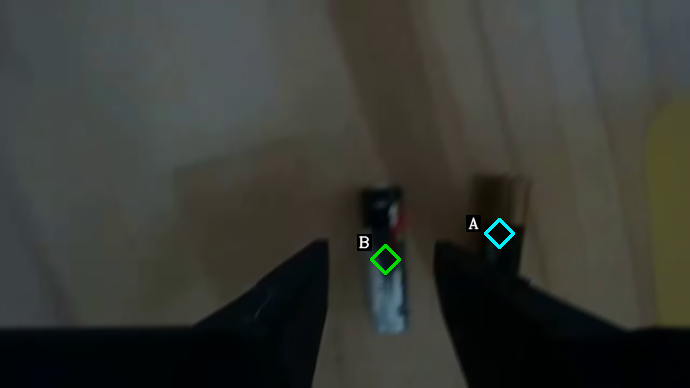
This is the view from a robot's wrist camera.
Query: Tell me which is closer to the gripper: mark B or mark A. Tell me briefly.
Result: That's mark B.
